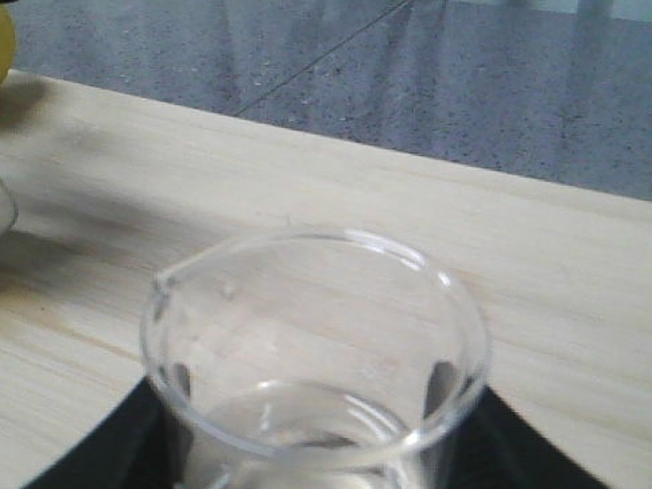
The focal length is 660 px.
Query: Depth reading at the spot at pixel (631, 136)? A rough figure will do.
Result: 330 millimeters
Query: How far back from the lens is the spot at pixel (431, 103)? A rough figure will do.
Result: 366 millimeters
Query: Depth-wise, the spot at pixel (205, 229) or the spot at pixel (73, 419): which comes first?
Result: the spot at pixel (73, 419)
